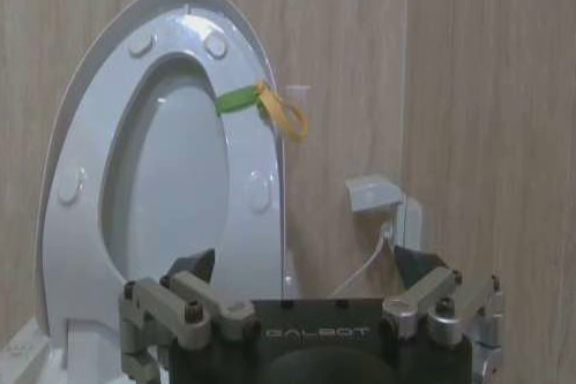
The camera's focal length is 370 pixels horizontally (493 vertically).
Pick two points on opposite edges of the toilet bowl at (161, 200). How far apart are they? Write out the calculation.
True size ≈ 37.8 cm
Edge pixels: (40, 200), (282, 200)
Apparent size = 282 − 40 = 242 px
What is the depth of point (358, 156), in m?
0.898
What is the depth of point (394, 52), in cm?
90.8
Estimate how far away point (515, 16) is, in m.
0.486
